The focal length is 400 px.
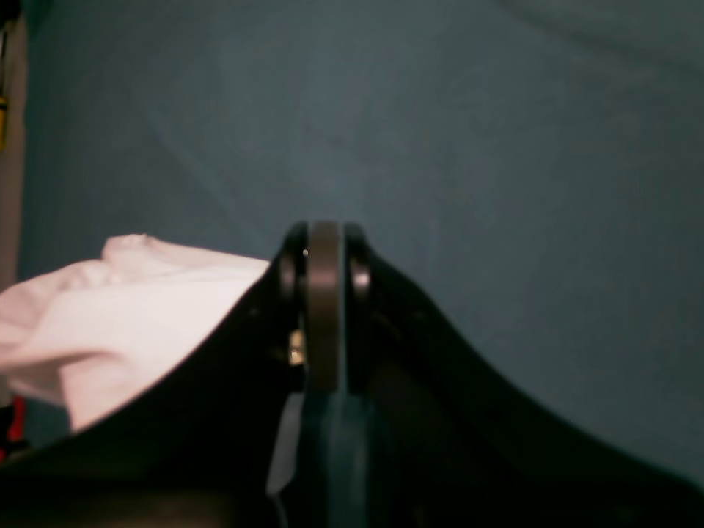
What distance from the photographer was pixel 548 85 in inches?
4.30

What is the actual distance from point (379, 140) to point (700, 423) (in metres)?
0.12

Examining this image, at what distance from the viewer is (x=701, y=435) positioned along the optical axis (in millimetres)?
85

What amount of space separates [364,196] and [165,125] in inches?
7.40

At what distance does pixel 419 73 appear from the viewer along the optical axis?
13.6 cm

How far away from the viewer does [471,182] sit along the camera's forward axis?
0.12 meters

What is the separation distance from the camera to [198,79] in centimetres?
24.1

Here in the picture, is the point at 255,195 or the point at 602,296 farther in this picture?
the point at 255,195

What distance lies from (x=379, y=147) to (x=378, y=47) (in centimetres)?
3.7

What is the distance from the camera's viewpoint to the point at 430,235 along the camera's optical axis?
132 mm

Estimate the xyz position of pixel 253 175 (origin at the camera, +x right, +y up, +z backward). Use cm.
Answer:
(-5.0, 4.5, -20.2)

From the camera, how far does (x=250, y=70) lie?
20.7cm

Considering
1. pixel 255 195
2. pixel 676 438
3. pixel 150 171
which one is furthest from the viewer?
pixel 150 171

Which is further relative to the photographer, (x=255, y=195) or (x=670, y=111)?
(x=255, y=195)

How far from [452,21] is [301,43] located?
0.256ft

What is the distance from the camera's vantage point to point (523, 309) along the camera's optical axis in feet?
0.36

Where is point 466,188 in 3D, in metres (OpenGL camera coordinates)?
(0.035, 0.023, -0.125)

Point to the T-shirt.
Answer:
(107,314)
